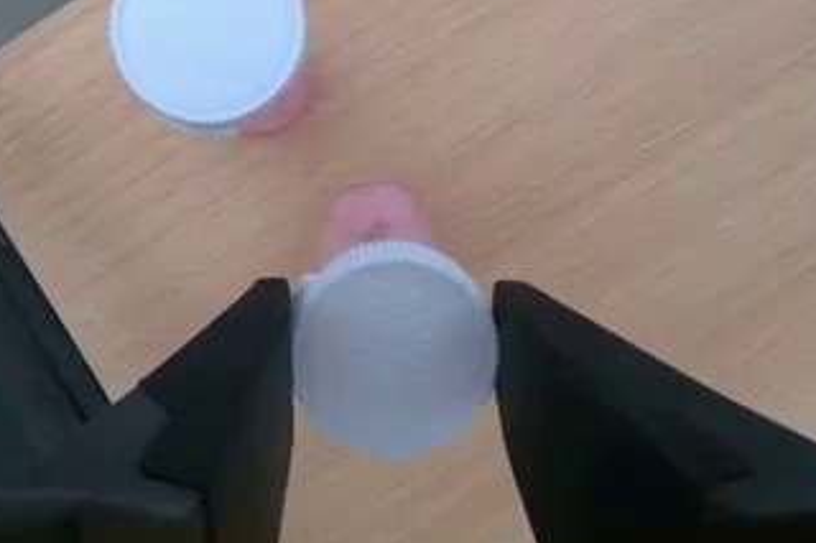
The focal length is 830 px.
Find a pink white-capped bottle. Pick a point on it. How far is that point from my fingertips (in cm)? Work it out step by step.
Where the fingertips would meet: at (392, 323), depth ≈ 11.0 cm
Pink white-capped bottle: at (210, 19), depth ≈ 10.8 cm
Forward = object depth - fingertip depth = 10.8 - 11.0 = -0.2 cm
Right of the fingertips ≈ -2.4 cm
Down from the fingertips ≈ -4.0 cm
Distance = √(forward² + right² + down²) = √((-0.2)² + (-2.4)² + (-4.0)²) = 4.7 cm
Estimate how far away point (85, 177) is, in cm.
16.7
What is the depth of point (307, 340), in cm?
9.5
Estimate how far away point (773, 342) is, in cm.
15.8
